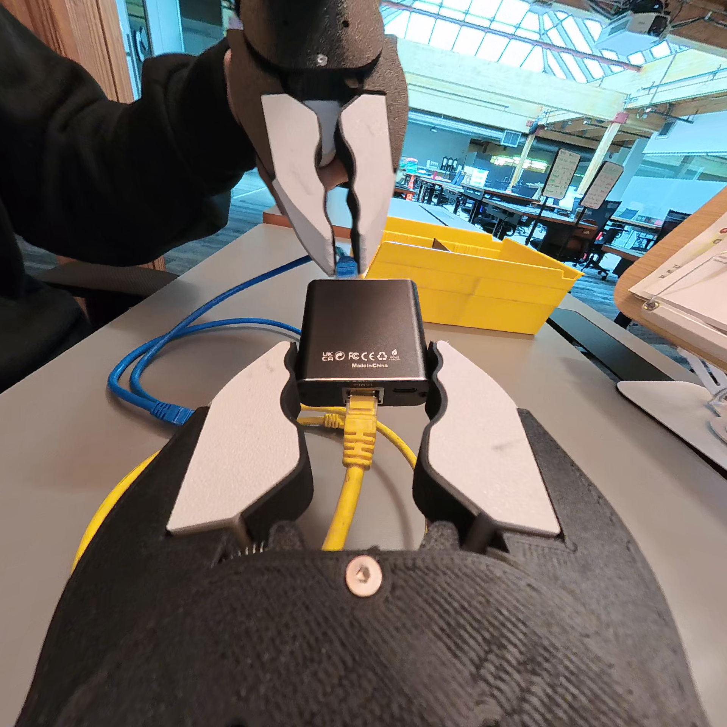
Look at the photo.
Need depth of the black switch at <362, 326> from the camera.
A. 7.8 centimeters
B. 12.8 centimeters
B
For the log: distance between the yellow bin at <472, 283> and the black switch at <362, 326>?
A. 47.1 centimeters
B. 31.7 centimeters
B
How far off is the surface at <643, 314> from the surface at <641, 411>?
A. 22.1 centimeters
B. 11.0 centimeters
B
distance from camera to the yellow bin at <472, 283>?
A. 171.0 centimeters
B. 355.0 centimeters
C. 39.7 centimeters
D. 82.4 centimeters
C
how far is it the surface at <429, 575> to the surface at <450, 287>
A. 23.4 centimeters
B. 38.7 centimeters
B
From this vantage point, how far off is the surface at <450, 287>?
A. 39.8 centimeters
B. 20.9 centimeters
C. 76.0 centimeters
A
